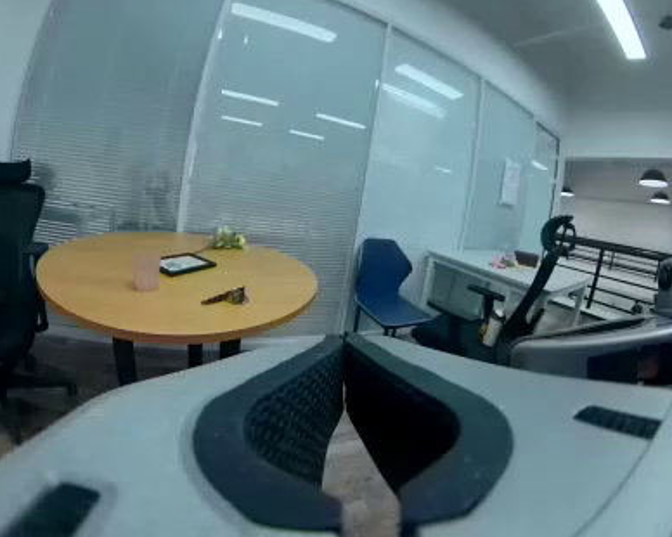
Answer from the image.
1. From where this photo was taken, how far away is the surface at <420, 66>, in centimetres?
Looks like 154.6 cm.
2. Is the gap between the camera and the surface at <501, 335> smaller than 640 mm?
no
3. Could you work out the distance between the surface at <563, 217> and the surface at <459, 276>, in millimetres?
Estimated: 1410 mm.
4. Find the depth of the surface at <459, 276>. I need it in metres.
About 2.312 m.
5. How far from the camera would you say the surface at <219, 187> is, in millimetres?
That's 1322 mm.
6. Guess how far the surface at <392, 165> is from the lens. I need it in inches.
The camera is 67.1 in from the surface at <392, 165>.
